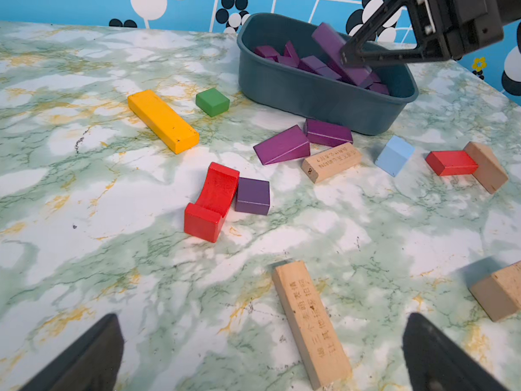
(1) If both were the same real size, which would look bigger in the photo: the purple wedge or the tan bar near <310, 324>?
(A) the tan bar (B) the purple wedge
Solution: (A) the tan bar
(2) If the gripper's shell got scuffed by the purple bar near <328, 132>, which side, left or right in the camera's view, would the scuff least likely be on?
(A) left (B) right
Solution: (A) left
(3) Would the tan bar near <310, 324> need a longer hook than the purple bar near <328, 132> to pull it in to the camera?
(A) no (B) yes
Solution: (A) no
